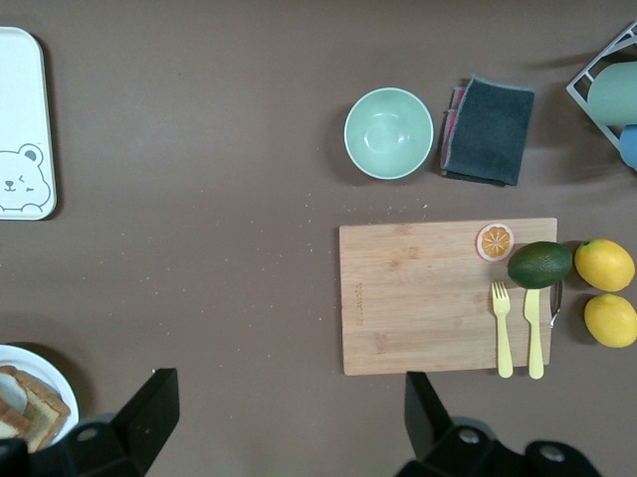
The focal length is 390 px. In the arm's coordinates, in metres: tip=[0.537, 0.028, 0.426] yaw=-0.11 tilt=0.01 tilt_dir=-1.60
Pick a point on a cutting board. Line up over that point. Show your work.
Cutting board: at (416, 280)
Where the gripper would land: (310, 244)
Offset right in the image ~ 0.159 m
Offset up in the image ~ -0.057 m
Image right, in the arm's axes = (cos(yaw), sin(yaw)) = (cos(-0.11), sin(-0.11)) = (0.994, -0.110)
Image up, in the arm's axes = (-sin(yaw), cos(yaw)) = (0.110, 0.994)
Move = offset right * image right + offset up * image up = 0.159 * (0.994, -0.110) + (-0.057) * (0.110, 0.994) = (0.152, -0.074) m
Goal = tip + move = (0.537, 0.028) + (0.152, -0.074) = (0.689, -0.046) m
Distance to move = sqrt(0.152**2 + (-0.074)**2) = 0.169 m
Lined up before moving (within 0.02 m)? 0.169 >= 0.02, so no
